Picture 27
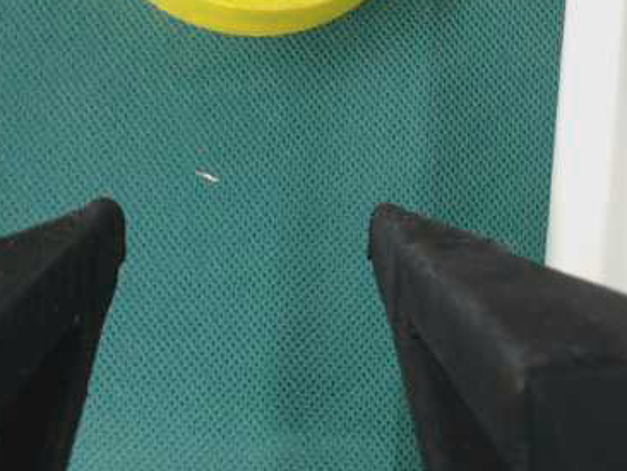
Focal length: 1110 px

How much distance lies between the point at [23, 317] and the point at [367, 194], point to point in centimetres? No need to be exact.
13 centimetres
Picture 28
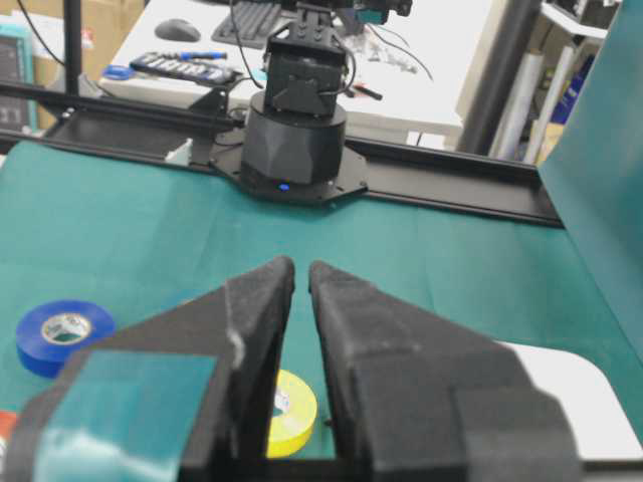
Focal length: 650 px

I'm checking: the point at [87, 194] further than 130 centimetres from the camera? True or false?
False
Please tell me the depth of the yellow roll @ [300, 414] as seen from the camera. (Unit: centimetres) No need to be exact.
48 centimetres
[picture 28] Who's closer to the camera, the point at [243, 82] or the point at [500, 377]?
The point at [500, 377]
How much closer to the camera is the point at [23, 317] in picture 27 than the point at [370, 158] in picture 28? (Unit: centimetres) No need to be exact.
86 centimetres
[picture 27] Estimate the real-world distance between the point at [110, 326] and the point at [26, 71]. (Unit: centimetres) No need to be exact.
5 centimetres
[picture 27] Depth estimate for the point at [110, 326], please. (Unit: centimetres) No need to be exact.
22 centimetres
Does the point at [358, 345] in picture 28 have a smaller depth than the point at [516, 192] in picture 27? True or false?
True
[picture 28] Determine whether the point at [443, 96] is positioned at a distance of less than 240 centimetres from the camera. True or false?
True
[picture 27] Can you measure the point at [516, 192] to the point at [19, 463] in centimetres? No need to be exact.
14 centimetres
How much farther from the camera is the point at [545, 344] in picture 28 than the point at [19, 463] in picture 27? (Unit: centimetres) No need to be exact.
52 centimetres
